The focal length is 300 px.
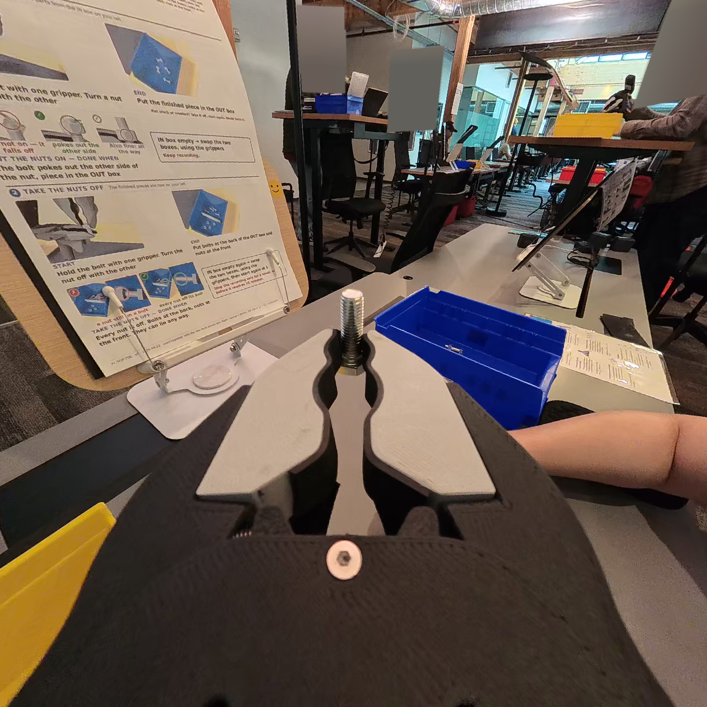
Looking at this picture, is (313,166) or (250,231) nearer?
(250,231)

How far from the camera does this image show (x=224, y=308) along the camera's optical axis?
40.0cm

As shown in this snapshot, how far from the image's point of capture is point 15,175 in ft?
0.843

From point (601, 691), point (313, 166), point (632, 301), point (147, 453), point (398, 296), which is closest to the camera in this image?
point (601, 691)

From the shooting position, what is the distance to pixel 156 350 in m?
0.341

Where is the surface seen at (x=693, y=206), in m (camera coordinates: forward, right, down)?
(1.546, 1.772, -0.765)

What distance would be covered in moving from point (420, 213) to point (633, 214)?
3906 millimetres

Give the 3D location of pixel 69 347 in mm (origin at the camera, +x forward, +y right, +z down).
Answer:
(292, -280, -6)

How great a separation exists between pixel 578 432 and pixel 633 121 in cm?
199.4

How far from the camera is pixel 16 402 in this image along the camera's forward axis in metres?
1.392

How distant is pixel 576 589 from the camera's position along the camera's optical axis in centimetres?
5.0

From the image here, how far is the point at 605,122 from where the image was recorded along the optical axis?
146.0 cm

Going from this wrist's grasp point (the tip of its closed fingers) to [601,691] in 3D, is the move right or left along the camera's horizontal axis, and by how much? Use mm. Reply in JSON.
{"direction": "right", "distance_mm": 32}

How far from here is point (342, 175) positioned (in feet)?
9.220

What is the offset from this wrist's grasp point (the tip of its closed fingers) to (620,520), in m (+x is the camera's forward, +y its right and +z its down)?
(0.220, 0.328, 0.214)

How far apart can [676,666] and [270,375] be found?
17.43 inches

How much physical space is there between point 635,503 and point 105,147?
734 millimetres

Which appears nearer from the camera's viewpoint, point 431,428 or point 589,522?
point 431,428

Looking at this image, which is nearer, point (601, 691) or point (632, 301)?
point (601, 691)

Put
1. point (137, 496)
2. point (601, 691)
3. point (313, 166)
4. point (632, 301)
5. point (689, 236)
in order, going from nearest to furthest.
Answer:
point (601, 691) → point (137, 496) → point (632, 301) → point (689, 236) → point (313, 166)

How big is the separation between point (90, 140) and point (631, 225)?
535.7cm

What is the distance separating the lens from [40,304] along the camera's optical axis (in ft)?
0.905

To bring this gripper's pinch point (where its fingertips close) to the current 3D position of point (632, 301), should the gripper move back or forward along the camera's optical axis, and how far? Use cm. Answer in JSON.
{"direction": "forward", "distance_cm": 84.0}

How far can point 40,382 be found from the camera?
1505 mm

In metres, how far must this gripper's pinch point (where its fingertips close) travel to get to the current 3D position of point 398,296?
0.741

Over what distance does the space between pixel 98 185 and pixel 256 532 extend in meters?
0.392

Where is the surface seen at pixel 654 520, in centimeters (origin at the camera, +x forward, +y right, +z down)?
(36.6, 37.2, 20.6)
